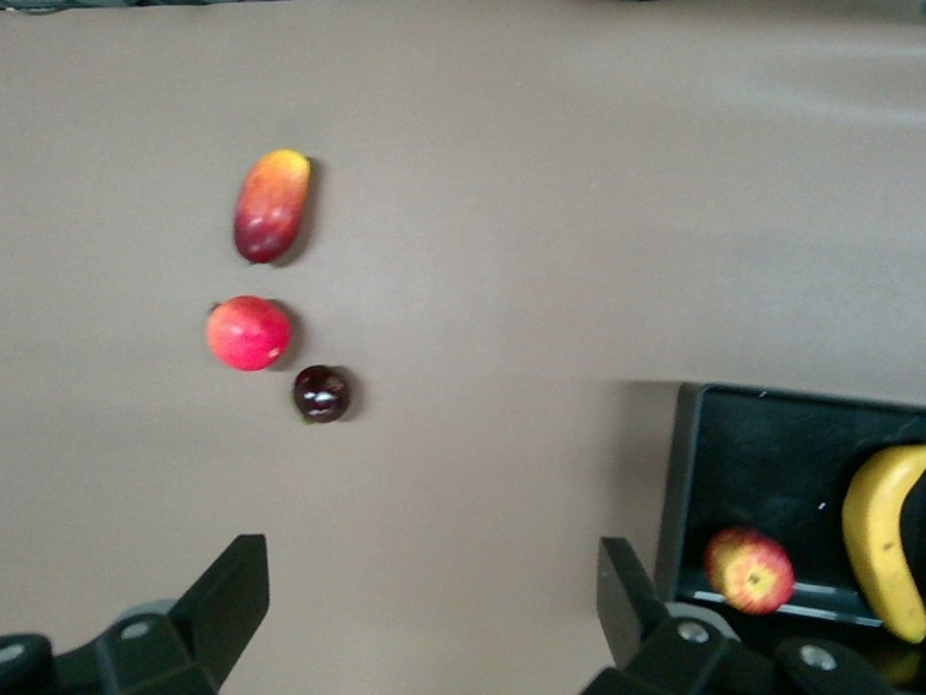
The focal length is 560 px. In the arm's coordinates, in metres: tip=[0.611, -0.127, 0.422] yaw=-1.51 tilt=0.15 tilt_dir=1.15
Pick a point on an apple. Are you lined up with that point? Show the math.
Apple: pixel (747, 563)
Going straight down, the gripper lands at: (512, 403)
Error right in the image ~ 0.212 m
Error up in the image ~ -0.139 m
Image right, in the arm's axes = (cos(yaw), sin(yaw)) = (cos(-1.51), sin(-1.51)) = (0.061, -0.998)
Image up, in the arm's axes = (-sin(yaw), cos(yaw)) = (0.998, 0.061)
Move = error right * image right + error up * image up = 0.212 * (0.061, -0.998) + (-0.139) * (0.998, 0.061) = (-0.126, -0.220) m
New position = tip + move = (0.611, -0.127) + (-0.126, -0.220) = (0.485, -0.347) m
Distance to move = sqrt((-0.126)**2 + (-0.220)**2) = 0.254 m
Lined up (within 0.02 m)? 0.254 >= 0.02, so no
